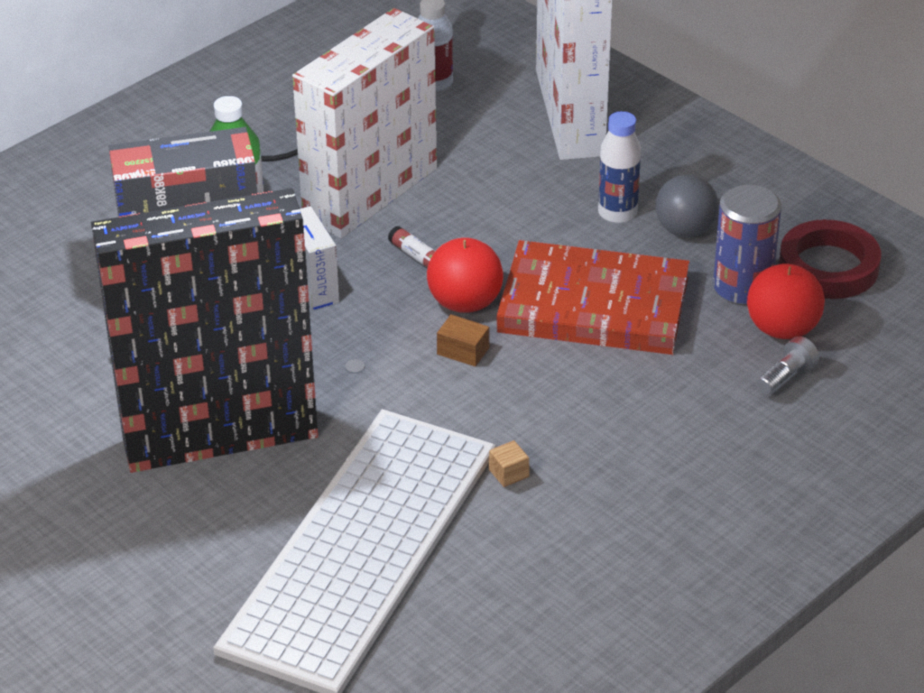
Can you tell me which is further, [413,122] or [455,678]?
[413,122]

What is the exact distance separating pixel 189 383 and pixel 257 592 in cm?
22.8

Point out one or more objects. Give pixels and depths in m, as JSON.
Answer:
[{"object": "keyboard", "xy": [355, 554], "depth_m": 2.205}]

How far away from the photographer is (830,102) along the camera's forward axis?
152.55 inches

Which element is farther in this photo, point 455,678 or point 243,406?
point 243,406

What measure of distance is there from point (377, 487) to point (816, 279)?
538 mm

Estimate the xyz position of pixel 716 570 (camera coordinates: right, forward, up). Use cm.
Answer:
(24.8, 220.8, -21.8)

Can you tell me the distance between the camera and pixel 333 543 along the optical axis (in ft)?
7.270

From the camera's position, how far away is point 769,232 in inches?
96.10

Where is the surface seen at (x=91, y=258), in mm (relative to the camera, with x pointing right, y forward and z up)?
(-420, 2575, 100)

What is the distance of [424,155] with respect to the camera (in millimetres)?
2662

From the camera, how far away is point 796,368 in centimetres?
239.7

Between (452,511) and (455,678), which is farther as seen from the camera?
(452,511)

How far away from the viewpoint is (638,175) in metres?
2.589

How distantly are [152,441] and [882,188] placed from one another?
5.758 ft

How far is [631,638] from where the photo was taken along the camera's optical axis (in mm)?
2144

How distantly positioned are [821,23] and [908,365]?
5.718ft

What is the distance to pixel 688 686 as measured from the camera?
82.68 inches
